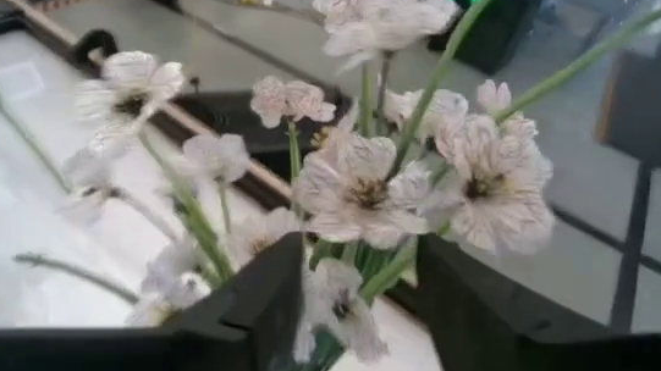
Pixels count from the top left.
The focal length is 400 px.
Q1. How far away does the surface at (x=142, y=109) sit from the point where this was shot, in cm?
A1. About 13.3 centimetres from the camera.

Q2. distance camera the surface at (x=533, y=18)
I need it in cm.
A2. It's about 241.9 centimetres away.

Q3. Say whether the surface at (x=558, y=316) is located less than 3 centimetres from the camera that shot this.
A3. No.

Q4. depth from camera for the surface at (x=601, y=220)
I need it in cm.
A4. Estimated at 174.5 centimetres.

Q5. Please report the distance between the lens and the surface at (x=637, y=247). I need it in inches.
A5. Its depth is about 65.1 inches.

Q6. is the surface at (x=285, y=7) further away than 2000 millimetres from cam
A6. Yes.

